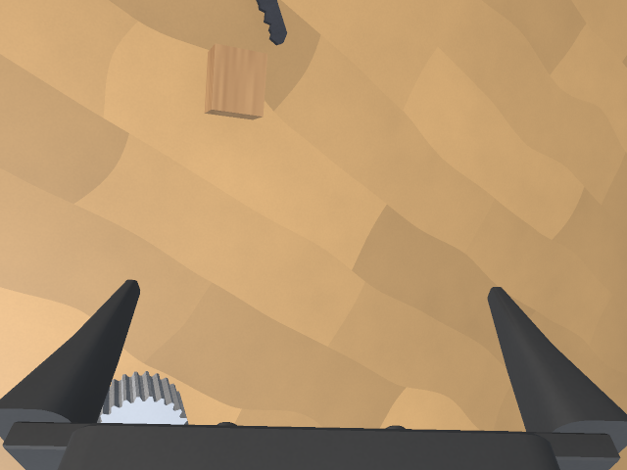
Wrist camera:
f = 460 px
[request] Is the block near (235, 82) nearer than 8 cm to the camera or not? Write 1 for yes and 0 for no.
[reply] 0
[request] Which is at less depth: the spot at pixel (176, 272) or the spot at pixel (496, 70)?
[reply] The spot at pixel (176, 272) is closer.
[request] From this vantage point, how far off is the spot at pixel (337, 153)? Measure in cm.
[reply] Maybe 20.6 cm.
